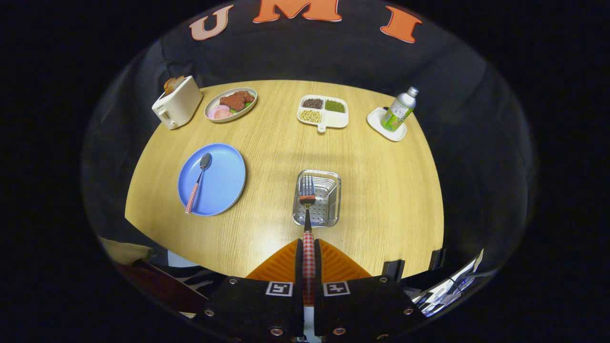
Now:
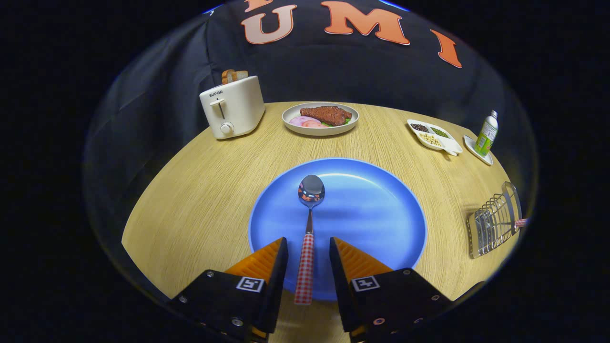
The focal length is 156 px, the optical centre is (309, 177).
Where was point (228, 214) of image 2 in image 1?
[175, 177]
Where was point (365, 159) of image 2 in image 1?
[241, 139]
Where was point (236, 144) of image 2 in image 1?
[180, 132]
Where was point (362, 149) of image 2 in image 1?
[245, 130]
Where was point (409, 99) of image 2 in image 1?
[333, 70]
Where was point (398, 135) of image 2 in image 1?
[285, 112]
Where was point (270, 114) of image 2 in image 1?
[206, 98]
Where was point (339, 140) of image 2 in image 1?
[234, 124]
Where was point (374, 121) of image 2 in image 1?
[275, 99]
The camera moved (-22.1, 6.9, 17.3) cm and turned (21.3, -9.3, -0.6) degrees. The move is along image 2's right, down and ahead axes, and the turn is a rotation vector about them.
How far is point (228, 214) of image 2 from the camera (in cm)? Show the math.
Match in image 1: (175, 177)
Lens distortion: too large to triangulate
Estimated depth ≈ 19.5 cm
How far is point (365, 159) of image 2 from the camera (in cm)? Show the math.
Match in image 1: (241, 139)
Lens distortion: too large to triangulate
Estimated depth ≈ 26.8 cm
